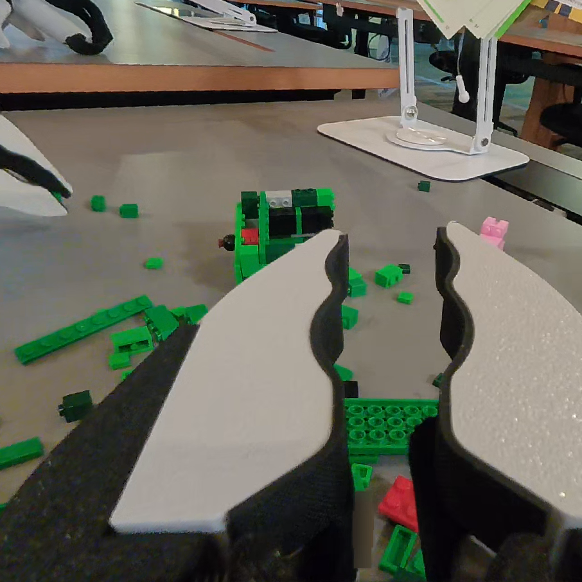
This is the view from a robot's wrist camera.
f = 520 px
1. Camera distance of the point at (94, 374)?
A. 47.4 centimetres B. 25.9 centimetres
B
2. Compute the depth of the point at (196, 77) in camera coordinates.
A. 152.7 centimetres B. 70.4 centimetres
B
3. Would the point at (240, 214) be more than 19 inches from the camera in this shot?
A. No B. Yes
A
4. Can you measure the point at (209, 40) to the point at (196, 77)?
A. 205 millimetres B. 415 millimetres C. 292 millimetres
C
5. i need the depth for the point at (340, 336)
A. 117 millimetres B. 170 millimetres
A
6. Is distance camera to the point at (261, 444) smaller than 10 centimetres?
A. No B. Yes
B
